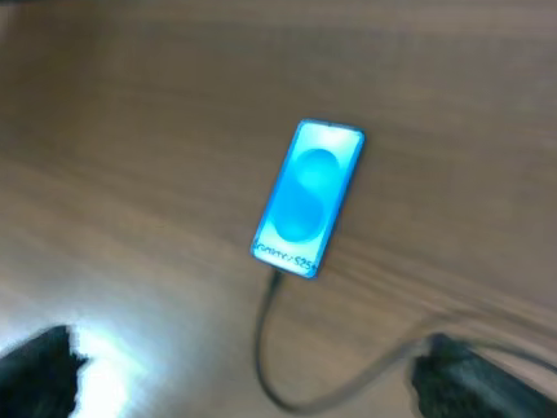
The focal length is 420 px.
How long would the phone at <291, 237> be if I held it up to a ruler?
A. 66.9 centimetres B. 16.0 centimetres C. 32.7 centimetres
B. 16.0 centimetres
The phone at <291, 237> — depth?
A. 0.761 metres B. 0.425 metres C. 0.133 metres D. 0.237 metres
B. 0.425 metres
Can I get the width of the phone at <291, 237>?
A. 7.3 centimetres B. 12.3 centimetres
A. 7.3 centimetres
